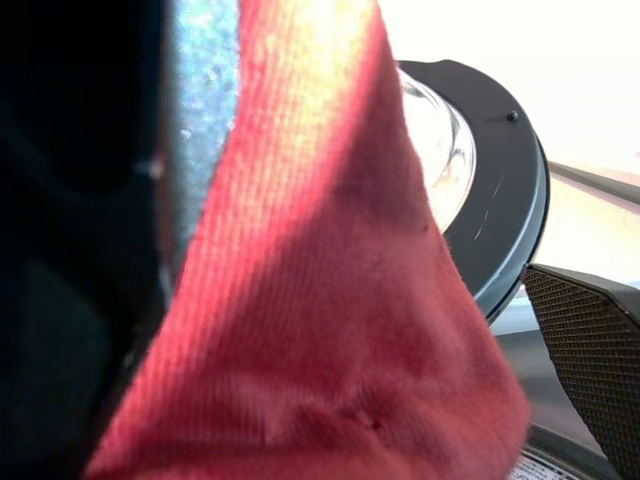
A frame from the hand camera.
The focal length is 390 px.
how much further is the spot at [516, 263] than the spot at [549, 402] from the cam
(Unit: cm) Roughly is fine. Leave out the unit.
=> 4
how much further is the spot at [516, 284] than the spot at [546, 400] from the cam
(Unit: cm) Roughly is fine. Leave out the unit.
=> 4
how much further is the spot at [525, 183] than the spot at [530, 456] from the cam
(Unit: cm) Roughly is fine. Leave out the unit.
=> 8
